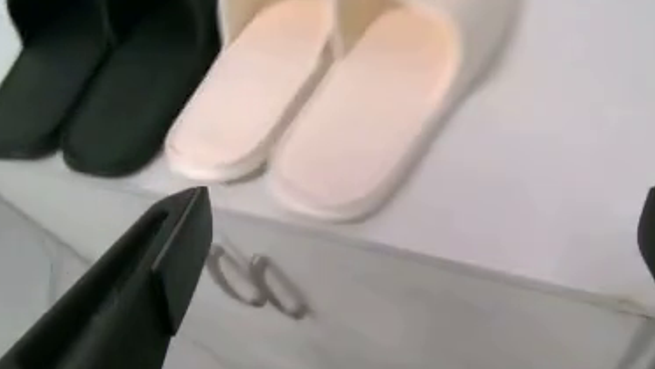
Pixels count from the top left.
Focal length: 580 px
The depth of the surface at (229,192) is 38.8 centimeters.
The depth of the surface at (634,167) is 32.1 centimeters.
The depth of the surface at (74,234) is 60.2 centimeters.
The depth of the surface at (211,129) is 39.1 centimeters.
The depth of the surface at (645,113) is 33.7 centimeters.
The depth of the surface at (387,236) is 34.2 centimeters.
